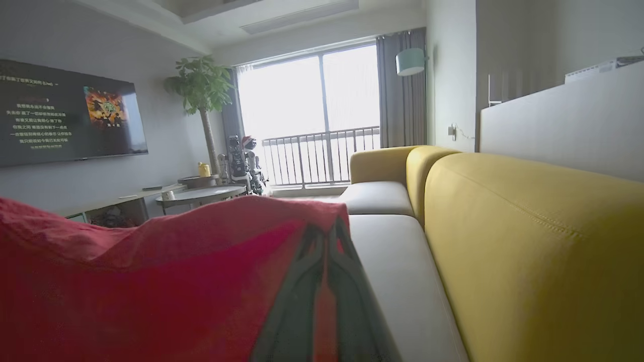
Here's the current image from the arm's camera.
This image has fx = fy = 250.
In this image, the depth of the plant @ (200, 91) is roughly 2.98 m.
In this photo, of the round table @ (200, 193) and the grey sofa seat @ (397, 281), the one closer to the camera is the grey sofa seat.
Checking pixel (589, 319) against the yellow backrest @ (528, 242), the farther from the camera turns out to be the yellow backrest @ (528, 242).
Along the camera's viewing axis, pixel (159, 31) is 2.73 m out.
